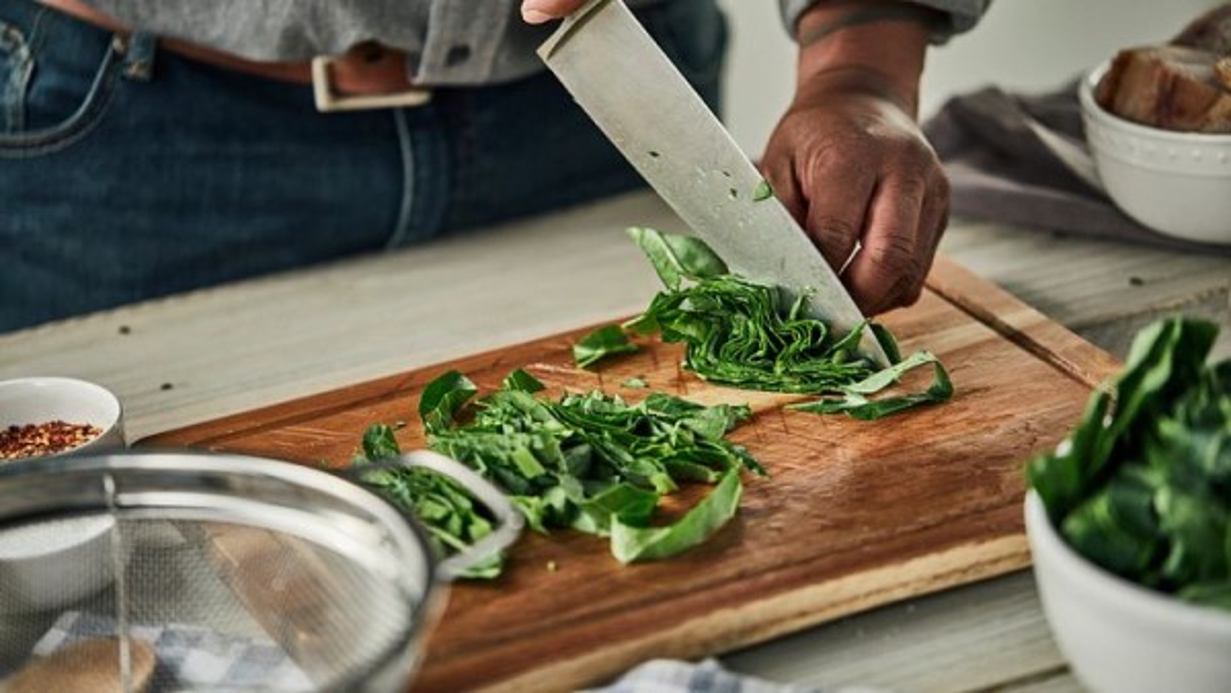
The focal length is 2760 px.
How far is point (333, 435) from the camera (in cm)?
124.6
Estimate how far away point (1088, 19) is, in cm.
191.7
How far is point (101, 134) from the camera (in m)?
1.473
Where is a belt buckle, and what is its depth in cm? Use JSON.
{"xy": [358, 99], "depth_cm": 145.6}
